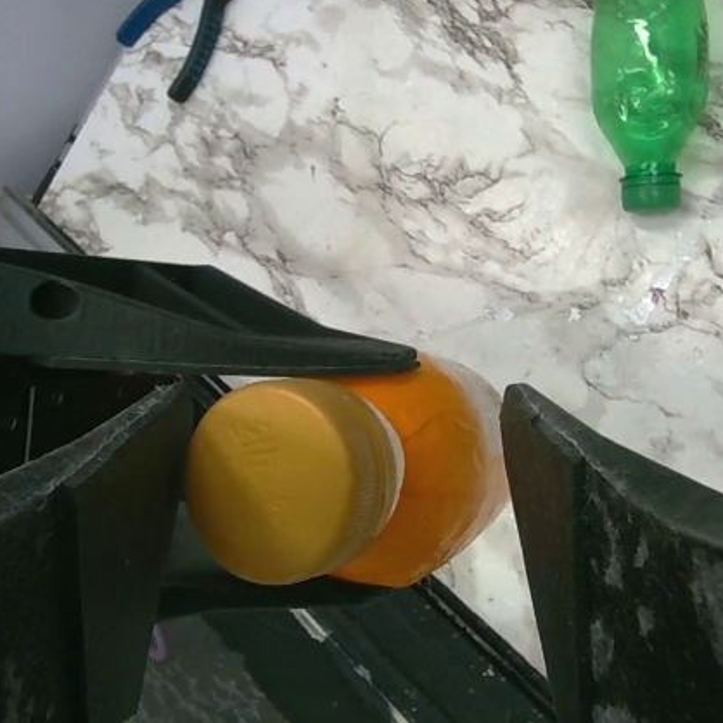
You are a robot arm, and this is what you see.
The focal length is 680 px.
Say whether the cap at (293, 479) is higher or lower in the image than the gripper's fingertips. lower
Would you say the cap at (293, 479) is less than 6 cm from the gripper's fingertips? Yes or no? yes
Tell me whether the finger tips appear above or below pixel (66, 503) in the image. above
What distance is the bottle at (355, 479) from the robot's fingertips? approximately 1.2 in
